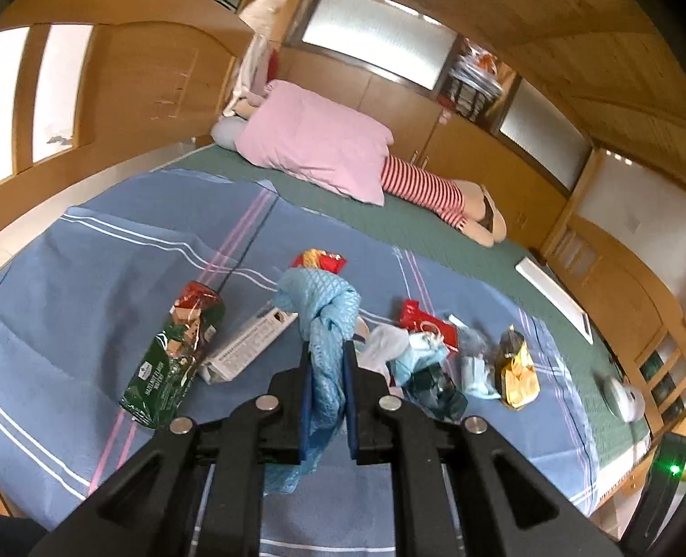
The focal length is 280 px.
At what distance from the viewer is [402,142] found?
1.262m

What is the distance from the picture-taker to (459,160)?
1.297 metres

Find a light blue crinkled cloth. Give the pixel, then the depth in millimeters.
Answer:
(324,301), 125 millimeters

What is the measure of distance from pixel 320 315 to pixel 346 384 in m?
0.037

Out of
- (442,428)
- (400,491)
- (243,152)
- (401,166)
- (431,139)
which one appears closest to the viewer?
(400,491)

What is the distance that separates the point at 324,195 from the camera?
2.441 feet

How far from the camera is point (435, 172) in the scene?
1341mm

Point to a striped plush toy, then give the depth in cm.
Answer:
[429,193], 104.0 cm

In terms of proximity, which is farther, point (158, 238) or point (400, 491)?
point (158, 238)

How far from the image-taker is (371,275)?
493mm

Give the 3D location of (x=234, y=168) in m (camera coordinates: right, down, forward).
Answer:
(-0.290, -0.299, 0.672)

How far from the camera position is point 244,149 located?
0.729 m

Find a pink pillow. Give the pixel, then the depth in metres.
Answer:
(319, 143), 0.788 metres

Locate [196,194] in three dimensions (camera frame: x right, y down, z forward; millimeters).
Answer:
(-283, -165, 470)

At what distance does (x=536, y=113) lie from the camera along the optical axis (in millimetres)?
1121

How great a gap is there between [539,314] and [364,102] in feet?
3.860

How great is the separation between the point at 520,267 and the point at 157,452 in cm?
131.3

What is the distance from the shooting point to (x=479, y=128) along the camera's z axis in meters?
1.200

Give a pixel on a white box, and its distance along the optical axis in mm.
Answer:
[247,347], 235 mm

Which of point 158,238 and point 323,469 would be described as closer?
point 323,469

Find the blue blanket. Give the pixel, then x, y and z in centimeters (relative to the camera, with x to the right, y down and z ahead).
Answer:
(88, 270), at (-31.5, -1.1, 23.8)

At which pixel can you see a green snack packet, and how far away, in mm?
(170, 356), 198 mm

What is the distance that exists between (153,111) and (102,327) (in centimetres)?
55.1
